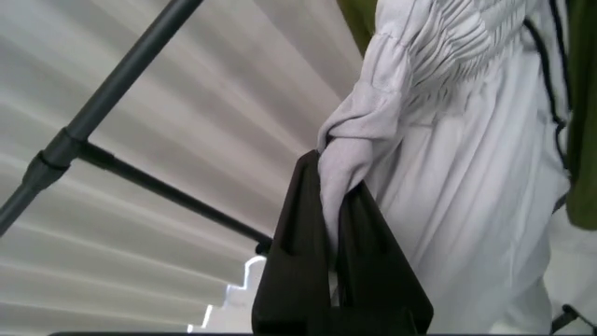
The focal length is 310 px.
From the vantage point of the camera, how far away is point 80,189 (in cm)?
106.4

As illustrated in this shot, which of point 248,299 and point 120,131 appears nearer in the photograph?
point 120,131

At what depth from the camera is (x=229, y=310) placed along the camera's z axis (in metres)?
1.63

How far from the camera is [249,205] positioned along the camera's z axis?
140.1 cm

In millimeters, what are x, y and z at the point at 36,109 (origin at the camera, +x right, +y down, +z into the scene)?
(-739, -169, 849)

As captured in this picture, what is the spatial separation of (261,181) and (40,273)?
0.91m

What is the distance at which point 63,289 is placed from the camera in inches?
47.65

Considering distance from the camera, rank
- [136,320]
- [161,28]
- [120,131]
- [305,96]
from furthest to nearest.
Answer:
1. [136,320]
2. [305,96]
3. [120,131]
4. [161,28]

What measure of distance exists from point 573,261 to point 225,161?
1.20 metres

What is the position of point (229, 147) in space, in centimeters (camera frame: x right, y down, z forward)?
(-27.1, -8.8, 120.5)

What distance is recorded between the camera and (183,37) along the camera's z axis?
0.90 meters

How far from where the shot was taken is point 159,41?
0.35m

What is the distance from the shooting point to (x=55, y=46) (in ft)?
2.59

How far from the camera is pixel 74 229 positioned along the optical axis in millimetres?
1123

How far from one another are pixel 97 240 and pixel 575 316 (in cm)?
156.0

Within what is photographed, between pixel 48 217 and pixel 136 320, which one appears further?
pixel 136 320

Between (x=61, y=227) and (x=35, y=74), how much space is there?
0.57m

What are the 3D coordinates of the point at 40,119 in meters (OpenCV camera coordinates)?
(-0.740, -0.145, 0.863)

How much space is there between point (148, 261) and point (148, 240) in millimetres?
115

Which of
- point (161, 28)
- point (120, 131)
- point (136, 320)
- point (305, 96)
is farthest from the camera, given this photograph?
point (136, 320)

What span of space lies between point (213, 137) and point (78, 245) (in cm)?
66.7

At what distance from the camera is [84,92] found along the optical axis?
872mm

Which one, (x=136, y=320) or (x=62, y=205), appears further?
(x=136, y=320)
